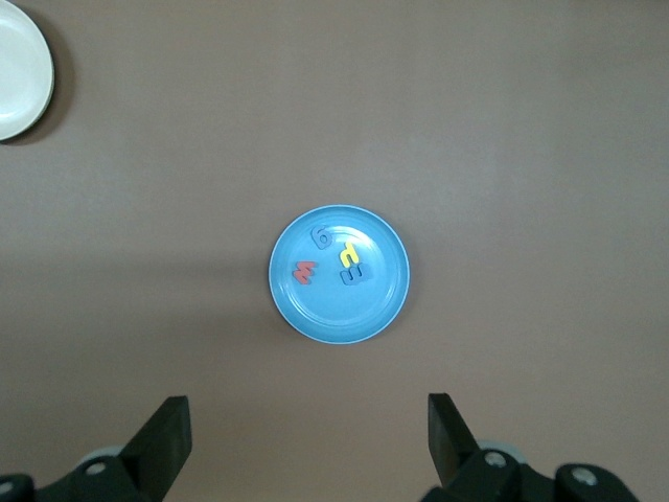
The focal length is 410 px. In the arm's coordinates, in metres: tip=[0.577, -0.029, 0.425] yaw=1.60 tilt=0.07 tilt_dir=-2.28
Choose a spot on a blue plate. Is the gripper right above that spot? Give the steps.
Blue plate: at (340, 261)
Going straight down, the gripper lands at: (341, 273)
Gap right in the image ~ -0.002 m
Gap up in the image ~ 0.015 m
Image right, in the arm's axes = (cos(yaw), sin(yaw)) = (cos(1.60), sin(1.60)) = (-0.029, 1.000)
Image up, in the arm's axes = (-sin(yaw), cos(yaw)) = (-1.000, -0.029)
Move = gap right * image right + gap up * image up = -0.002 * (-0.029, 1.000) + 0.015 * (-1.000, -0.029) = (-0.015, -0.002) m
Goal = tip + move = (0.577, -0.029) + (-0.015, -0.002) = (0.562, -0.031) m
Length of the move = sqrt((-0.015)**2 + (-0.002)**2) = 0.015 m
Lined up (within 0.02 m)? 0.015 < 0.02, so yes
